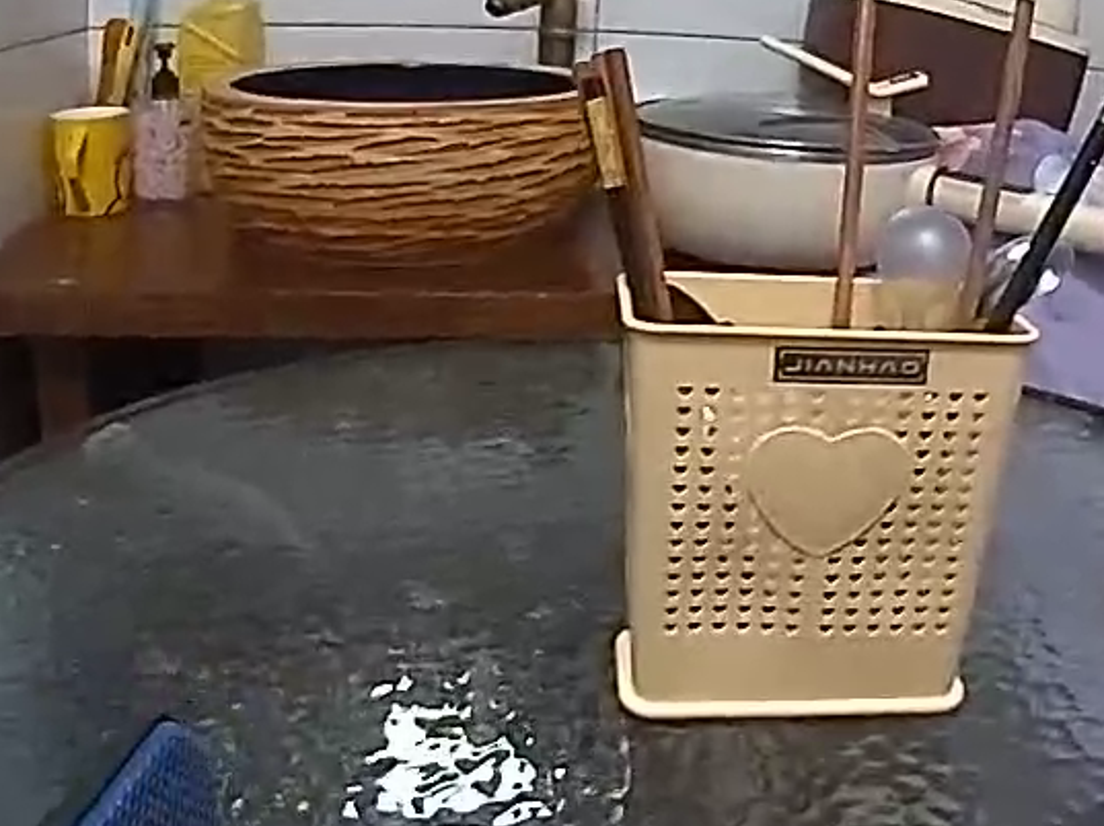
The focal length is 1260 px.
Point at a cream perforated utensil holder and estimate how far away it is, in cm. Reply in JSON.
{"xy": [821, 500], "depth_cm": 43.6}
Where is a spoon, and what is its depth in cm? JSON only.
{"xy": [928, 253], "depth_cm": 47.8}
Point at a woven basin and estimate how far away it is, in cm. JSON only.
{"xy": [399, 161], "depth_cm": 98.0}
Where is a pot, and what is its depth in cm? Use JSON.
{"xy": [790, 181], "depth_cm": 102.4}
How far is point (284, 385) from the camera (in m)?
0.762
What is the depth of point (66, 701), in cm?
42.5
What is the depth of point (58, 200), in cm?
117.5
